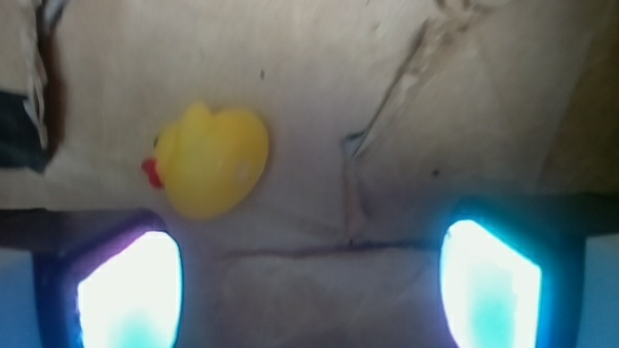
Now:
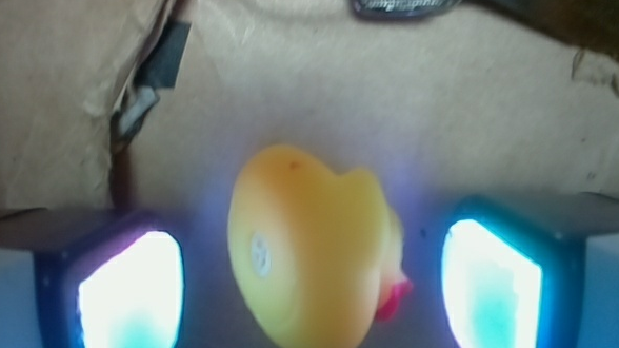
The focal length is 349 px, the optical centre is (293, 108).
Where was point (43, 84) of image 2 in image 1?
out of view
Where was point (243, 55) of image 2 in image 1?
out of view
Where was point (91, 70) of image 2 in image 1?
out of view
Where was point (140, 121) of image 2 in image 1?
[59, 13]
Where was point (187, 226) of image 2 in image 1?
[99, 84]
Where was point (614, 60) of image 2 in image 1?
out of view
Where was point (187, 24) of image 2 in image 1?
out of view
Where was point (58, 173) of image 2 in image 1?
[8, 54]
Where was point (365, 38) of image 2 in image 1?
out of view
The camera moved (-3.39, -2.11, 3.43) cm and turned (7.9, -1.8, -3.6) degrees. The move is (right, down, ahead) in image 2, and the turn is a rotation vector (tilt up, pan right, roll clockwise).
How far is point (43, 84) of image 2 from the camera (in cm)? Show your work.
Match in image 1: out of view, so can't triangulate
Depth by eye ≈ 6.9 cm
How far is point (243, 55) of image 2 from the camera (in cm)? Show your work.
Match in image 1: out of view, so can't triangulate
Depth by eye ≈ 6.9 cm
